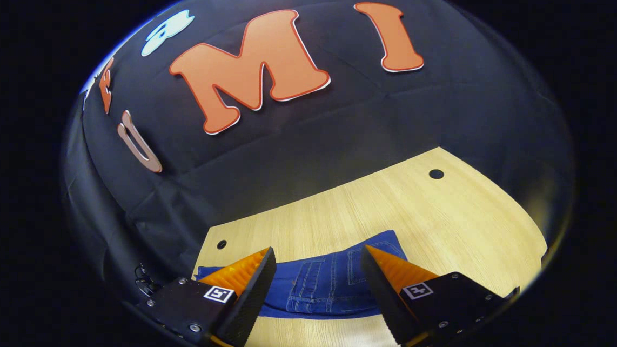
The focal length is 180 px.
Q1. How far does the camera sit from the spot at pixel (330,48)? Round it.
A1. 31 centimeters

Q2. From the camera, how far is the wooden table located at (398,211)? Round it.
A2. 43 centimeters

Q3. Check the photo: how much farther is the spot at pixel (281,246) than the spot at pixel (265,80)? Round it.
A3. 14 centimeters

